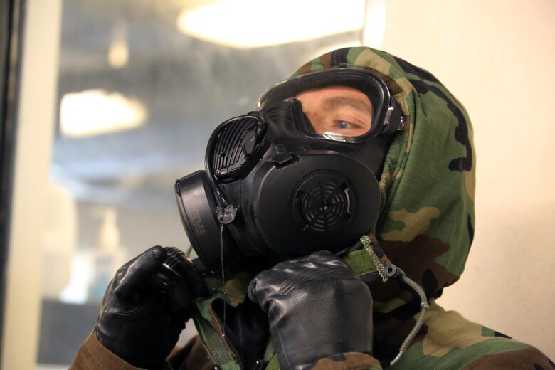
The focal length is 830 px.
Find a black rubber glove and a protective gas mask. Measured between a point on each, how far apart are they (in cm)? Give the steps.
Black rubber glove: pixel (314, 309), depth ≈ 75.3 cm
Protective gas mask: pixel (288, 175), depth ≈ 82.3 cm
Difference across the image ≈ 12.5 cm
Depth difference = 82.3 - 75.3 = 7.0 cm
Straight-line distance = √(difference across the image² + depth difference²) = √(12.5² + 7.0²) = 14.3 cm
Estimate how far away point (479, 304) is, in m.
1.082
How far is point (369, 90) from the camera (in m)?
0.956
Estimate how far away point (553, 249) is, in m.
1.008
